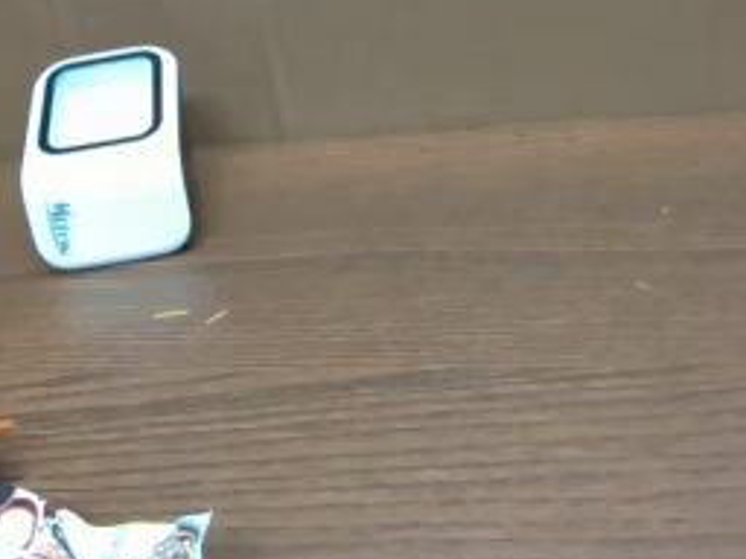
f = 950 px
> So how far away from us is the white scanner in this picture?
522 mm
